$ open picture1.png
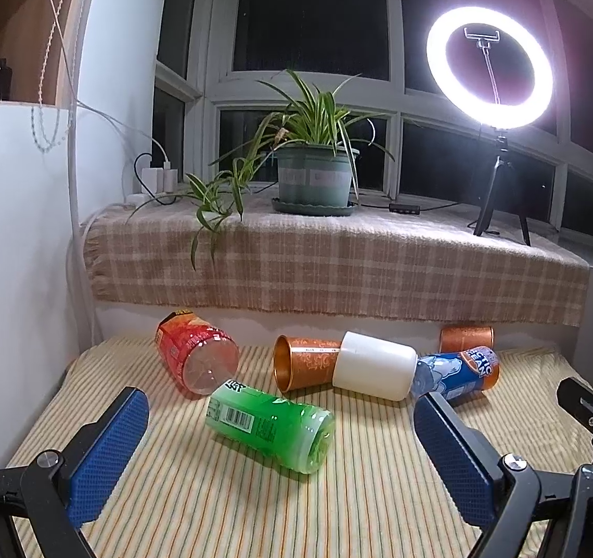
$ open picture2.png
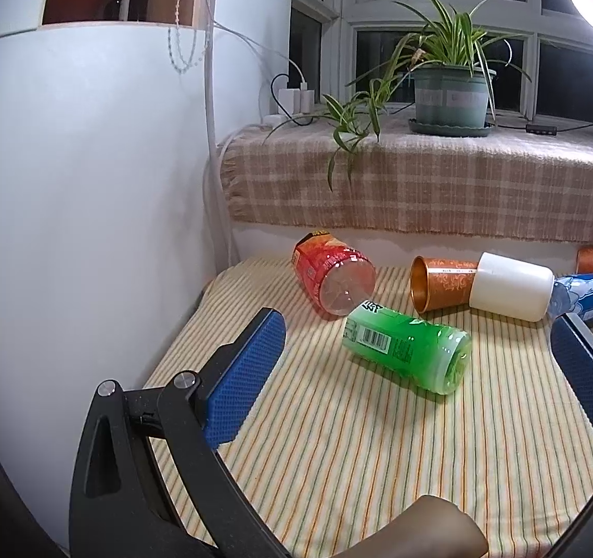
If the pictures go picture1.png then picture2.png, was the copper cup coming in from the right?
no

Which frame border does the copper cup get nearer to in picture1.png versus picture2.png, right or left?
left

